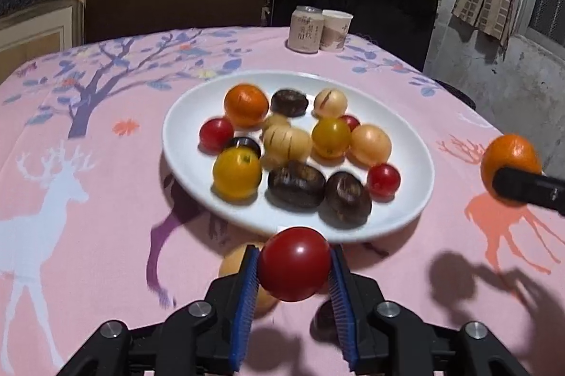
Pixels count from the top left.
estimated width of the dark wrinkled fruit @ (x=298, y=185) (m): 0.044
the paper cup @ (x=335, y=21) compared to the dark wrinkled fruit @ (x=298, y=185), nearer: dark wrinkled fruit
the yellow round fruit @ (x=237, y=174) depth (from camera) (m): 0.203
